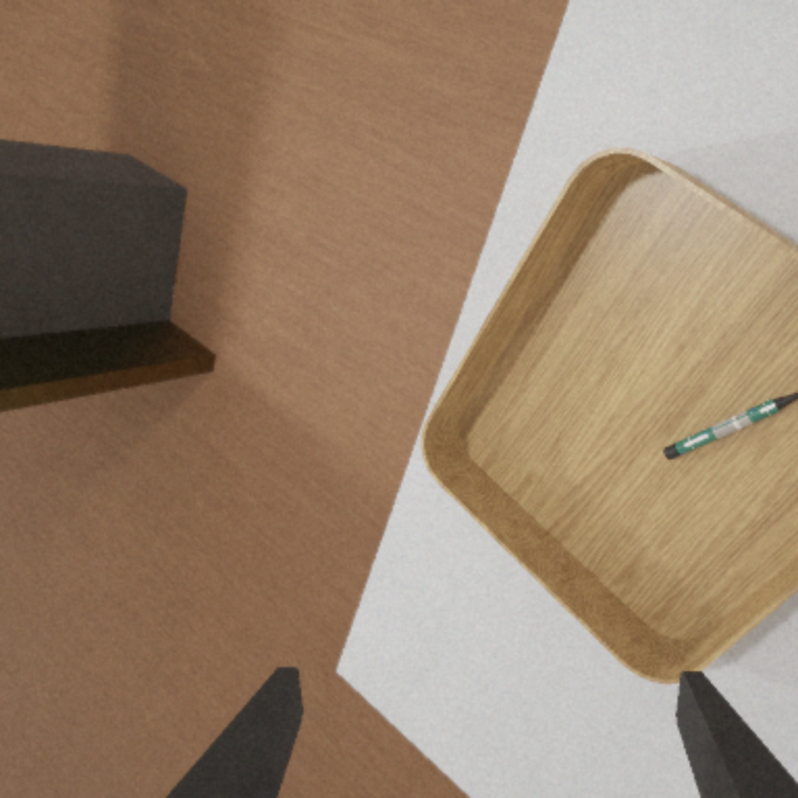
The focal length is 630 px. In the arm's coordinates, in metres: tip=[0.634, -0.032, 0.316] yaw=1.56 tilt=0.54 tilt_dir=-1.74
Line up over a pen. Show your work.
Pen: at (730, 424)
Where the gripper would land: (730, 414)
Error right in the picture ≈ 0.002 m
Error up in the picture ≈ -0.004 m
Picture right, in the arm's axes = (cos(yaw), sin(yaw)) = (cos(1.56), sin(1.56)) = (0.011, 1.000)
Picture up, in the arm's axes = (-sin(yaw), cos(yaw)) = (-1.000, 0.011)
Move = error right × picture right + error up × picture up = 0.002 × (0.011, 1.000) + (-0.004) × (-1.000, 0.011) = (0.004, 0.002) m
Target = tip + move = (0.634, -0.032) + (0.004, 0.002) = (0.638, -0.030) m
Length of the move = √(0.004² + 0.002²) = 0.004 m
Lined up already (within 0.02 m)? 0.004 < 0.02, so yes
